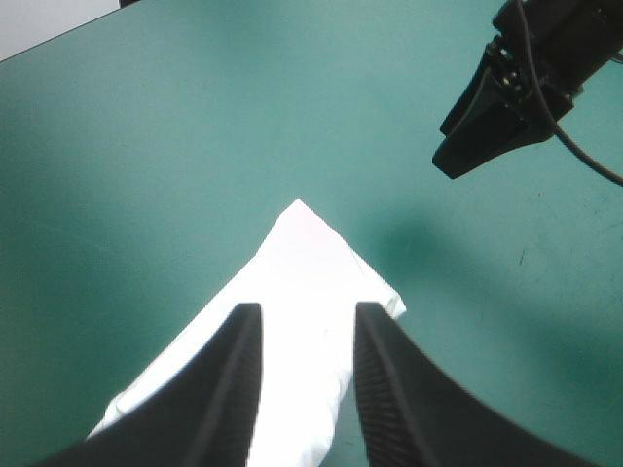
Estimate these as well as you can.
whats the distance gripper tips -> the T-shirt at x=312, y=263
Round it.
34 cm
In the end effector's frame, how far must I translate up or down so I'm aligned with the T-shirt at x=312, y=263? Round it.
down: 14 cm
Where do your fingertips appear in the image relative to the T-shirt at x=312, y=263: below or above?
below
